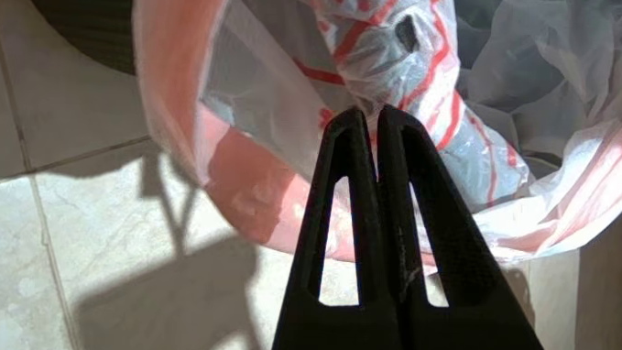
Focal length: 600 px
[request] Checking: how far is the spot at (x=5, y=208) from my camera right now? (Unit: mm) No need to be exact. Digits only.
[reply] 342
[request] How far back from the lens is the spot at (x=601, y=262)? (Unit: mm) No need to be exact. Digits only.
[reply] 1020
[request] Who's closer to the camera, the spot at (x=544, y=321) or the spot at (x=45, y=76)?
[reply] spot at (x=45, y=76)
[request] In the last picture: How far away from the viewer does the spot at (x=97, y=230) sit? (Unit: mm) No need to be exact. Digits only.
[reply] 382
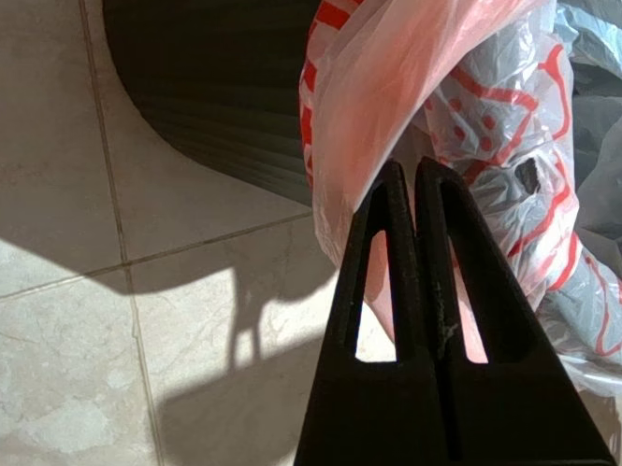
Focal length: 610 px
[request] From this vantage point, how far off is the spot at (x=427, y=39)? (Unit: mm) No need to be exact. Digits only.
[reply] 108
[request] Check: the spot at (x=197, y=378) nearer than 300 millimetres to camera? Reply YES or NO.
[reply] NO
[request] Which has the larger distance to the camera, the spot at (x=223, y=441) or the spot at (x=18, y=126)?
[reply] spot at (x=223, y=441)
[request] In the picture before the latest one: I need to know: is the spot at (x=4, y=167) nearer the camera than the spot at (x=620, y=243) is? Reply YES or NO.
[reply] YES
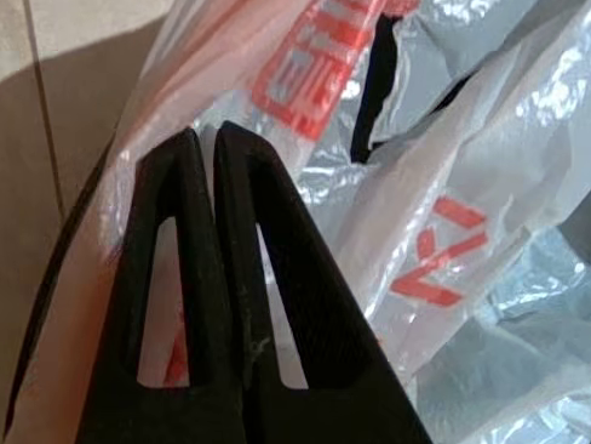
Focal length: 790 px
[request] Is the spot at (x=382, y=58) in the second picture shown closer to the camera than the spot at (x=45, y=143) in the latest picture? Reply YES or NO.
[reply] YES
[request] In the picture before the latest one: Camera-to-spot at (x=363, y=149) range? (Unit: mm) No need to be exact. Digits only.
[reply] 120
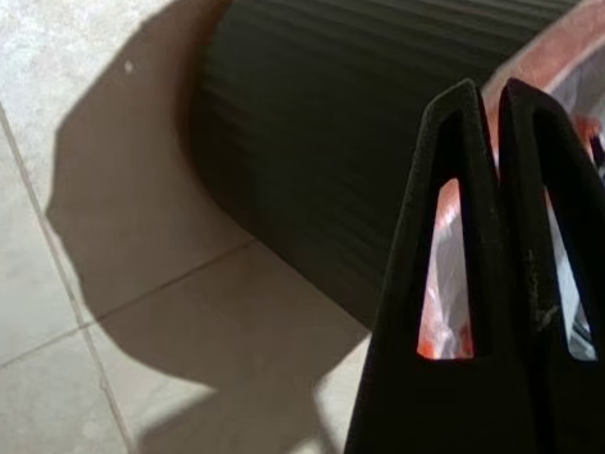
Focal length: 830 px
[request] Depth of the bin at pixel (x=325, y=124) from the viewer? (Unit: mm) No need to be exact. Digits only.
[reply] 389
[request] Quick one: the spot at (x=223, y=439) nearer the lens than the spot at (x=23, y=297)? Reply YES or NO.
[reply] NO
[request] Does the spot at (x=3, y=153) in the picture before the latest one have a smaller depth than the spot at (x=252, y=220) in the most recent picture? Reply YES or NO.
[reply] YES
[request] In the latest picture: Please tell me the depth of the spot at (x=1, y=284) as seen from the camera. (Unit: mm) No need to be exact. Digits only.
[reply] 503
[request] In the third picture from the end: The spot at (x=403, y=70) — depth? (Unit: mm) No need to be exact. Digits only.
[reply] 111
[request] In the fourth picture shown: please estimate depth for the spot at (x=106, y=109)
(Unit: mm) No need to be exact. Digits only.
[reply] 507
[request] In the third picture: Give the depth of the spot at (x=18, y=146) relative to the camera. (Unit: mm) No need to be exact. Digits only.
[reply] 384
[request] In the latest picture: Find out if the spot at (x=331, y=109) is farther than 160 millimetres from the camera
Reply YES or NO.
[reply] YES
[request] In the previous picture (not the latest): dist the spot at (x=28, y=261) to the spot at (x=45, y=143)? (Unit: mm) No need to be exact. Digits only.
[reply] 61
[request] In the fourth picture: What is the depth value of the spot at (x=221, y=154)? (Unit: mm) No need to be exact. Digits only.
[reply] 491
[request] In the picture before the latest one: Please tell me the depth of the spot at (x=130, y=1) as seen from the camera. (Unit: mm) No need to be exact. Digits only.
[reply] 405
